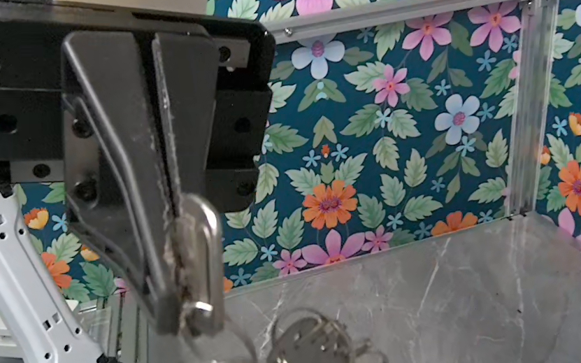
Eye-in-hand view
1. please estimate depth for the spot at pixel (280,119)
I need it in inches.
31.0
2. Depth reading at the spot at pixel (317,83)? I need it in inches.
30.7
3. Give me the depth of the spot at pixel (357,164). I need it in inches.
33.8
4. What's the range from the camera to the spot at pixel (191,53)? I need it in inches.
5.6
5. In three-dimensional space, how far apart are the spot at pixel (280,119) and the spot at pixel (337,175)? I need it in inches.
5.9
